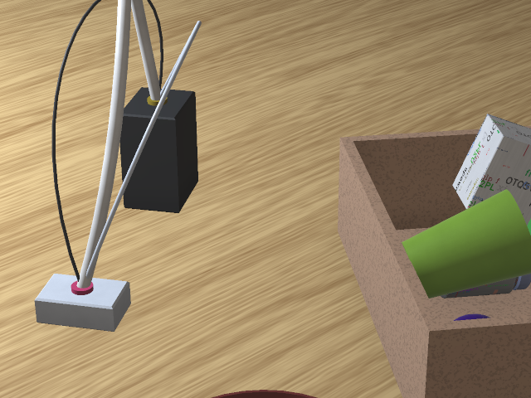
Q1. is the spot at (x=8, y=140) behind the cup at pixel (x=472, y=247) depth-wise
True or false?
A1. true

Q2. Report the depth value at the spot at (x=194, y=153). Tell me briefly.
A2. Somewhere near 151 cm.

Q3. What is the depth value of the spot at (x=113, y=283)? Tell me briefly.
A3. 127 cm or so.

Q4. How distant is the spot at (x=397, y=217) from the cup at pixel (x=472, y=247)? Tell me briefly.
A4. Roughly 31 cm in a straight line.

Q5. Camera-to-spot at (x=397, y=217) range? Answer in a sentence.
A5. The depth is 142 cm.

